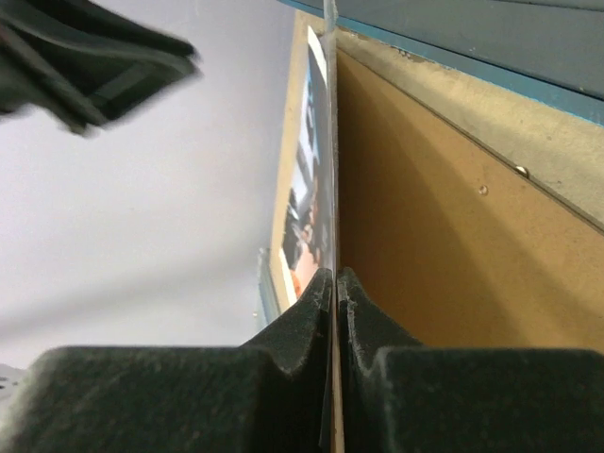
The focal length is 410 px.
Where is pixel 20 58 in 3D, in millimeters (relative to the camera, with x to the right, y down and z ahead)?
(-179, -107, 278)

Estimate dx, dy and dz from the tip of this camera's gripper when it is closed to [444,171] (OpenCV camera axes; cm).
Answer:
(5.9, -4.5, 4.8)

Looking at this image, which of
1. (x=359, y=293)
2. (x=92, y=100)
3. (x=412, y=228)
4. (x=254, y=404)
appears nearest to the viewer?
(x=254, y=404)

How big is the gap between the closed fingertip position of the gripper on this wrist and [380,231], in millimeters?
128

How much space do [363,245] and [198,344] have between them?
0.649 meters

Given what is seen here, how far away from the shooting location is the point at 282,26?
56.3cm

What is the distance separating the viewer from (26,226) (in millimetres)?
653

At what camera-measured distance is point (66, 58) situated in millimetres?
285

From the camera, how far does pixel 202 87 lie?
59.0 cm

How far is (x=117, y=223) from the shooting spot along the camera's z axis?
2.219 ft

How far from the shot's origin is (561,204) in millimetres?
133

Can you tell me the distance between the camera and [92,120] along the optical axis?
31.7 cm

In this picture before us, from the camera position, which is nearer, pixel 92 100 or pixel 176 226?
pixel 92 100

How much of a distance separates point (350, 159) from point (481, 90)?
0.511ft

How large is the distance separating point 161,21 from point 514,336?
0.557 metres

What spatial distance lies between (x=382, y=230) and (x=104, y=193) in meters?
0.520

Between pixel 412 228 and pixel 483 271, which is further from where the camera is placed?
pixel 412 228

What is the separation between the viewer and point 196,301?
2.599 feet

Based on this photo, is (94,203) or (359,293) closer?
(359,293)

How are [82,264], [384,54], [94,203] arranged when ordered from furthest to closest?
[82,264] > [94,203] > [384,54]

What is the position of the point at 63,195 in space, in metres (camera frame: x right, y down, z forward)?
(-0.352, -0.045, 0.639)

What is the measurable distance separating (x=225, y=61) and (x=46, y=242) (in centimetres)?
39.6

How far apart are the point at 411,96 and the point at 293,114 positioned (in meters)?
0.314

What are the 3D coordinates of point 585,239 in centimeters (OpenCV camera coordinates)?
(9.1, 0.4, 12.3)

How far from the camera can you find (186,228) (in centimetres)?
70.5

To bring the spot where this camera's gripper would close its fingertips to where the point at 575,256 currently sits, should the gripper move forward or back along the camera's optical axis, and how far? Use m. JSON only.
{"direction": "back", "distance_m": 0.023}

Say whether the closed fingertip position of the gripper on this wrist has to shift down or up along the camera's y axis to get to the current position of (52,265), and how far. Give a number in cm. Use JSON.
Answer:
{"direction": "down", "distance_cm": 4.6}
